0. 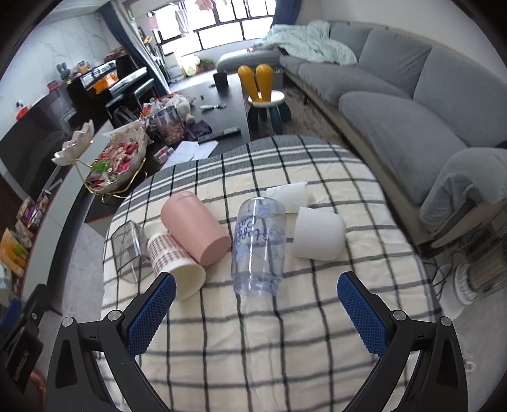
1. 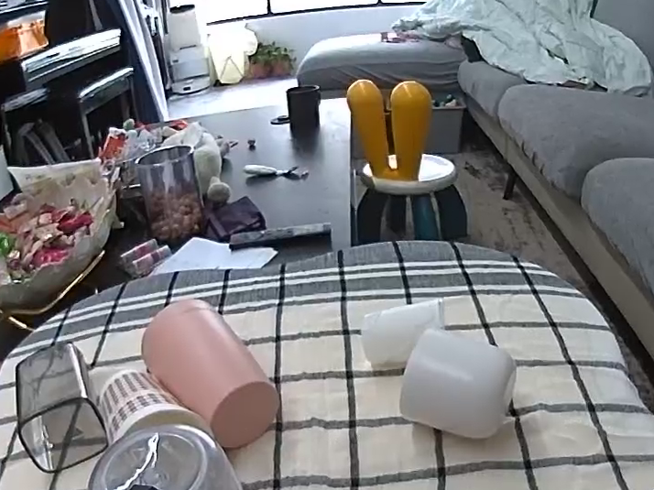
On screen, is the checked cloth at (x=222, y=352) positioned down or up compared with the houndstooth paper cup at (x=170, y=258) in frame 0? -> down
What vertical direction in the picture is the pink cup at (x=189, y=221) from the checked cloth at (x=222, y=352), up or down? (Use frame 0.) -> up
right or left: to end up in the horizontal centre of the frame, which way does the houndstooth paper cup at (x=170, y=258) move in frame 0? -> right
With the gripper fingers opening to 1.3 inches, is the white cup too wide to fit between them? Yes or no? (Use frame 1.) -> yes
